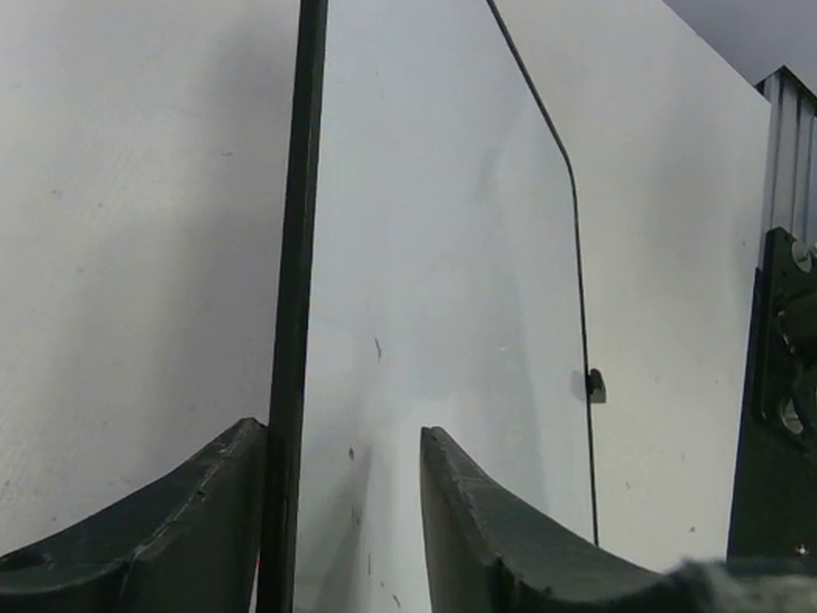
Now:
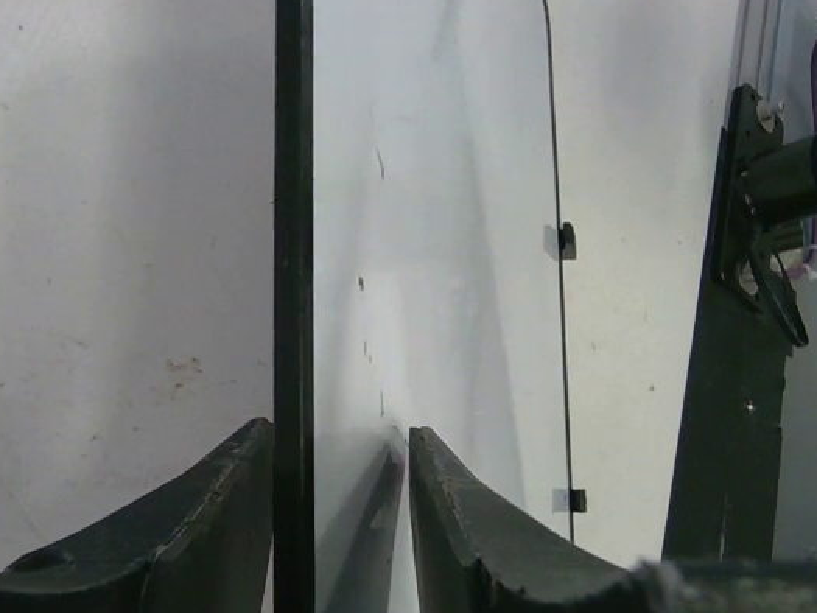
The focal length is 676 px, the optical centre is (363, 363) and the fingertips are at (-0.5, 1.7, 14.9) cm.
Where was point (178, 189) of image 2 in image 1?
[223, 338]
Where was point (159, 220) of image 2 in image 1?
[205, 366]
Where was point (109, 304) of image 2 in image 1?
[155, 444]
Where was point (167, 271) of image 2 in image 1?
[209, 413]
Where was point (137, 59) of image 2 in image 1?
[195, 225]
